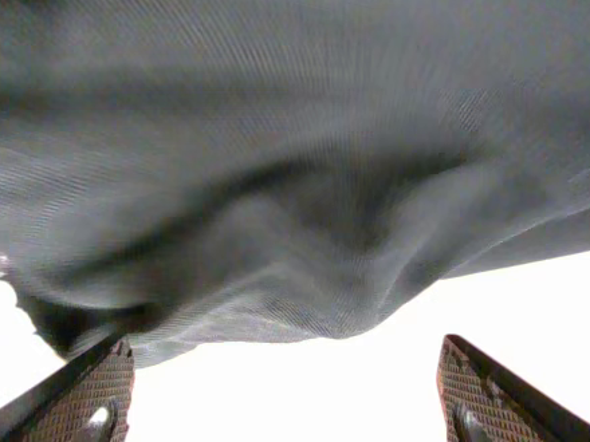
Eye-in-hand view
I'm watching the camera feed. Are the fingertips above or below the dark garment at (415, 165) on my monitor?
Below.
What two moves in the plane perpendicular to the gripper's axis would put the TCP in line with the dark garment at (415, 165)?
3.7 cm to the right; 2.7 cm up.
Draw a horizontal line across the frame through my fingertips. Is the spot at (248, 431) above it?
No.
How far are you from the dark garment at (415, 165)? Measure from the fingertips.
6.4 cm.
